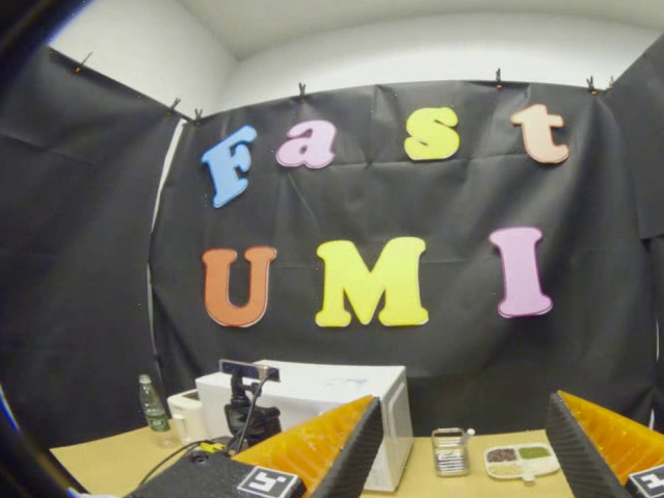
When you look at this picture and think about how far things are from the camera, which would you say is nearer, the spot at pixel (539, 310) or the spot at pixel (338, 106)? spot at pixel (539, 310)
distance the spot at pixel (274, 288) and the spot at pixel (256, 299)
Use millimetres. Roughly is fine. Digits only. 87
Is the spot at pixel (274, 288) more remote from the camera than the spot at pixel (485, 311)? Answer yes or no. Yes
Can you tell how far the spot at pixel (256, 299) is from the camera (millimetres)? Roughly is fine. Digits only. 1143
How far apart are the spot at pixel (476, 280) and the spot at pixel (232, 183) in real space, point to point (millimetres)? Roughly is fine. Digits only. 1022
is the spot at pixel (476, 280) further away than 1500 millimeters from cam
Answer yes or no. No
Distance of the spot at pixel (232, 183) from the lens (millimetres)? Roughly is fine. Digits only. 1314
